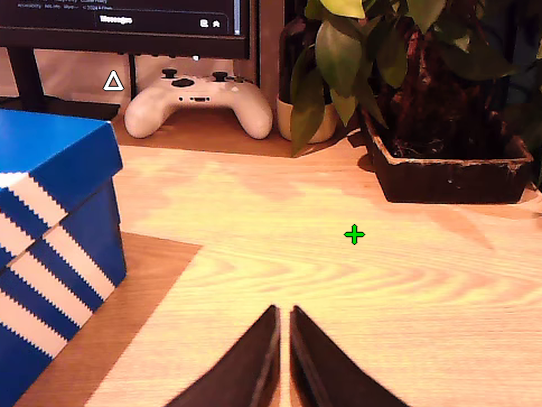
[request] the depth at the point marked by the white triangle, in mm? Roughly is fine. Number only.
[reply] 620
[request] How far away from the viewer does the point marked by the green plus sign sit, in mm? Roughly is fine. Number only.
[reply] 404
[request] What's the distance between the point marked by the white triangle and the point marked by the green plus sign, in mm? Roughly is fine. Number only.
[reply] 377
